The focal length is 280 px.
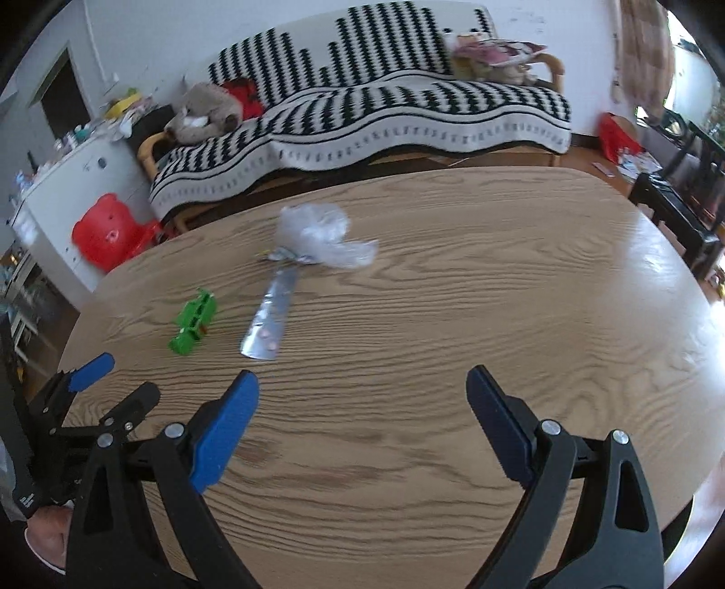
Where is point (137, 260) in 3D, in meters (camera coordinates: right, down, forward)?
(-0.490, -0.080, 0.454)

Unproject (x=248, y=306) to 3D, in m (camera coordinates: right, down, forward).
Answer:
(-0.127, 0.010, 0.291)

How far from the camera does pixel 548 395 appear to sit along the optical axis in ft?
0.554

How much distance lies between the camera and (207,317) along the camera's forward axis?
0.276 meters

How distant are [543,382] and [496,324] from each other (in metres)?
0.066

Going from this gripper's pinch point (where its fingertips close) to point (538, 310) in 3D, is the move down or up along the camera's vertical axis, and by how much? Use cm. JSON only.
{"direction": "up", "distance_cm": 2.4}

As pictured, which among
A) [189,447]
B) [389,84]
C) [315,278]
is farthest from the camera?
[389,84]

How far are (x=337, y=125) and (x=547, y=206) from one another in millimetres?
673

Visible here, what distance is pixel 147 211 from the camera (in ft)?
4.053

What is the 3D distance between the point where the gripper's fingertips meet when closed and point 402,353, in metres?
0.097

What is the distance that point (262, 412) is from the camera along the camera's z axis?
0.209m

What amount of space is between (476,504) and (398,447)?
0.233 feet

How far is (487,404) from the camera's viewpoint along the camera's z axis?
3.49 inches

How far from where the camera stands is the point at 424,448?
0.558 ft

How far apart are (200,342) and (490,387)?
0.293 meters

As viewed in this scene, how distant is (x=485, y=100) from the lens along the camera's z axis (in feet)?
2.143

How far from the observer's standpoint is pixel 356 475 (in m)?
0.166

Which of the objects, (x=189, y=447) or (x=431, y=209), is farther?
(x=431, y=209)

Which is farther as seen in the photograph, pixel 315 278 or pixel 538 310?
pixel 315 278

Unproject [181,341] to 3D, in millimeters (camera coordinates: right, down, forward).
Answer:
(-191, 46, 245)

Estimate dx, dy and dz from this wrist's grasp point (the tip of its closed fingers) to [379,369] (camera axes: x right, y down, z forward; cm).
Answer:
(1.2, 2.1, 8.7)

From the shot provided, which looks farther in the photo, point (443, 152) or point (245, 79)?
point (245, 79)

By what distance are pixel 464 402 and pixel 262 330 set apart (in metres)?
0.197

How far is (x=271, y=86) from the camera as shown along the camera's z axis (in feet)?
3.252

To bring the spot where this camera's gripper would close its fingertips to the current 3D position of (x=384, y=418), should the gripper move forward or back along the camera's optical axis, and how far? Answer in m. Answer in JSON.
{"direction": "forward", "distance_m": 0.061}

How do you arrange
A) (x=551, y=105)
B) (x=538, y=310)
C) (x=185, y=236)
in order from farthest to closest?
(x=551, y=105) → (x=185, y=236) → (x=538, y=310)

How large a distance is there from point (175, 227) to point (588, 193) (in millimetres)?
1426
